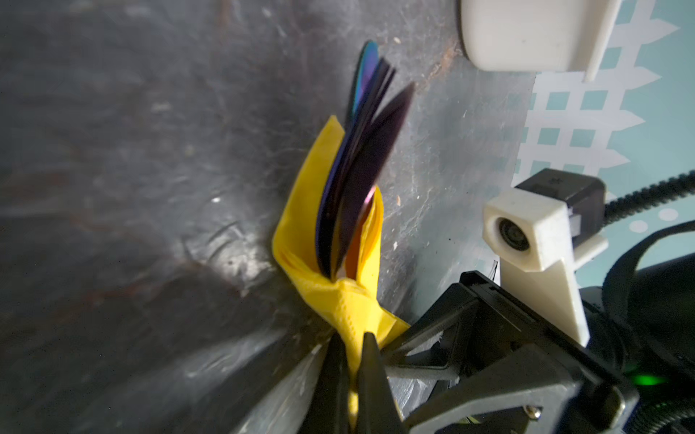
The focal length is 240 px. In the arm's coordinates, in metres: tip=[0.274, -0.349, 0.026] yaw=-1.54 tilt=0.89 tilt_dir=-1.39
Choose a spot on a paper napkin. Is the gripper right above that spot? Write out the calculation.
Paper napkin: at (338, 300)
Where the gripper would land: (323, 330)
Gap right in the image: about -0.007 m (measured in the arm's xy plane; from this camera angle, the point appears right of the landing spot)
Gap up in the image: about 0.027 m
Image right, in the arm's axes = (cos(yaw), sin(yaw)) = (cos(-1.54), sin(-1.54)) = (0.031, -1.000)
Image up, in the arm's axes = (-sin(yaw), cos(yaw)) = (1.000, 0.031)
Move = gap right * image right + gap up * image up = -0.007 * (0.031, -1.000) + 0.027 * (1.000, 0.031) = (0.027, 0.008) m
New position = tip + move = (0.274, -0.349) + (0.027, 0.008) = (0.301, -0.341) m
Distance to move = sqrt(0.027^2 + 0.008^2) = 0.028 m
Lined up (within 0.02 m)? 0.028 >= 0.02, so no
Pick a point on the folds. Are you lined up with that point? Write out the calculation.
Folds: at (307, 199)
Where the gripper would land: (323, 330)
Gap right in the image: about -0.006 m
Gap up in the image: about 0.057 m
Image right, in the arm's axes = (cos(yaw), sin(yaw)) = (cos(-1.54), sin(-1.54)) = (0.031, -1.000)
Image up, in the arm's axes = (-sin(yaw), cos(yaw)) = (1.000, 0.031)
Move = gap right * image right + gap up * image up = -0.006 * (0.031, -1.000) + 0.057 * (1.000, 0.031) = (0.057, 0.008) m
New position = tip + move = (0.274, -0.349) + (0.057, 0.008) = (0.331, -0.341) m
Distance to move = sqrt(0.057^2 + 0.008^2) = 0.058 m
Lined up (within 0.02 m)? 0.058 >= 0.02, so no
